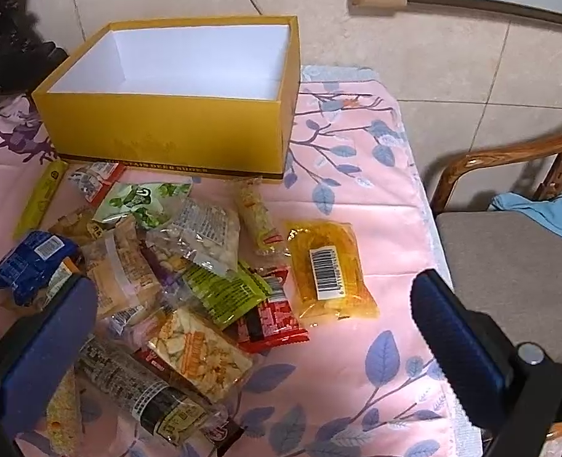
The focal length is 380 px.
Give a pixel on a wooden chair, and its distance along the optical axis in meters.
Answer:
(537, 257), 0.661 meters

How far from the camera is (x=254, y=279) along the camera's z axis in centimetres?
34.1

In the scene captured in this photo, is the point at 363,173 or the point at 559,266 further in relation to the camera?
the point at 559,266

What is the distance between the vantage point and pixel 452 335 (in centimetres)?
8.9

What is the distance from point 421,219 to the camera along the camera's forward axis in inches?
16.39

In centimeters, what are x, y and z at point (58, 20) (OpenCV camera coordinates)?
(-40.7, -36.5, 52.4)

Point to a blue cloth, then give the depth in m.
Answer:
(561, 217), 0.697 m

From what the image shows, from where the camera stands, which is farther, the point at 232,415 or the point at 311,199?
the point at 311,199

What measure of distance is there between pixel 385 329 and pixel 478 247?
45.7cm

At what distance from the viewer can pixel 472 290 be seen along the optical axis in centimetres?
63.4

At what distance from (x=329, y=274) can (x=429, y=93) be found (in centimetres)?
51.9

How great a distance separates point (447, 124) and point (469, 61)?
157mm

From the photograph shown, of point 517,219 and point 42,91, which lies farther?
point 517,219

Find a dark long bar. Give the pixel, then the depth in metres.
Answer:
(143,393), 0.266 metres

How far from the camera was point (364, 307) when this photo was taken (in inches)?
13.26

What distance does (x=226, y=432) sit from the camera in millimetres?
284

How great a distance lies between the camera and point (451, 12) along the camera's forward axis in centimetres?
53.6

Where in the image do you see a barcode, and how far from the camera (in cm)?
[330,269], 34.2 cm

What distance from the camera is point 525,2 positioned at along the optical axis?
47.9cm

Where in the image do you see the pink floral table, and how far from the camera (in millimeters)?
(352, 380), 313 millimeters

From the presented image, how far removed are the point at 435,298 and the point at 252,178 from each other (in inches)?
14.36

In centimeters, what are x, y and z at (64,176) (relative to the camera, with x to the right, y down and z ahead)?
(-30.4, -6.5, 46.7)

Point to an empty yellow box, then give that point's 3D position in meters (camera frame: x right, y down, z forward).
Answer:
[167,127], at (-0.127, -0.111, 0.402)
